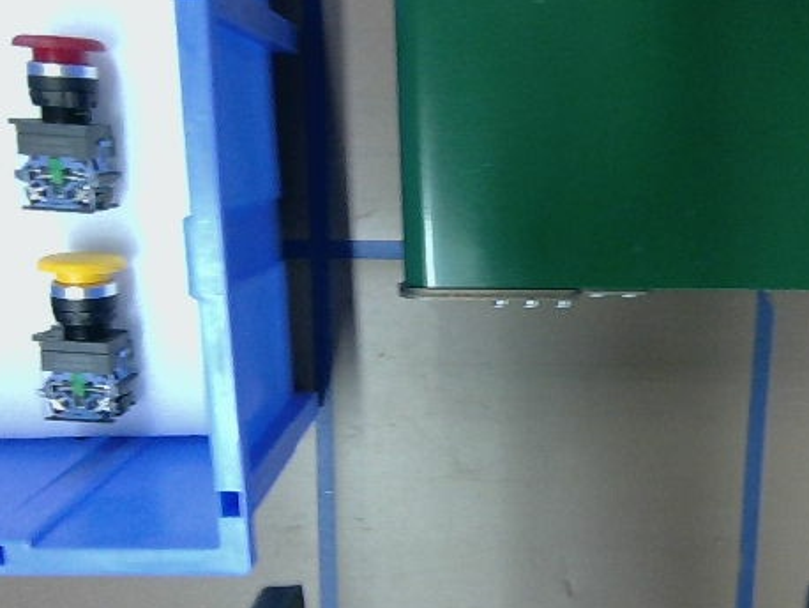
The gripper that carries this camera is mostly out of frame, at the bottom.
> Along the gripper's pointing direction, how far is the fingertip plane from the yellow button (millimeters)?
225
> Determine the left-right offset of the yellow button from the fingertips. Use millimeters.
left: 210
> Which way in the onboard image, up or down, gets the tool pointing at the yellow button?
up
